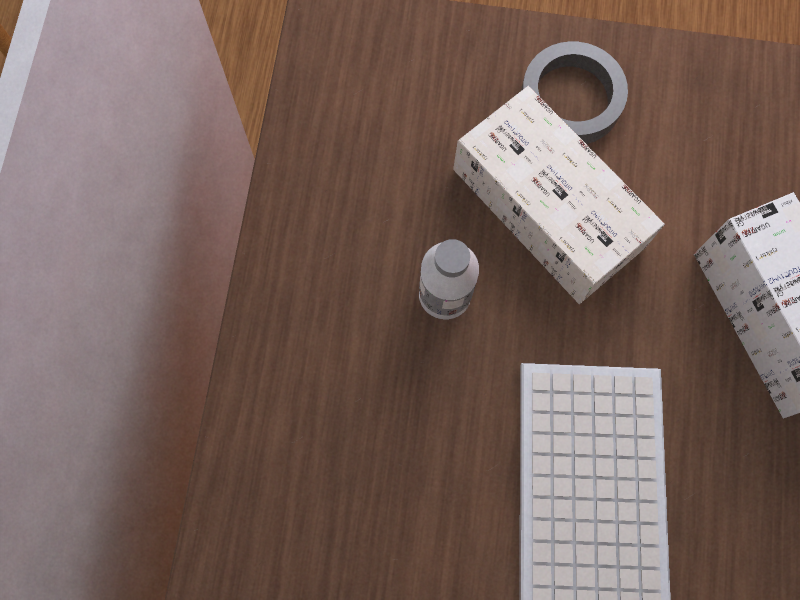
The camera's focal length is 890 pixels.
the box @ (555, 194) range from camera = 82 cm
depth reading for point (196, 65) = 106 cm
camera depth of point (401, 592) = 78 cm
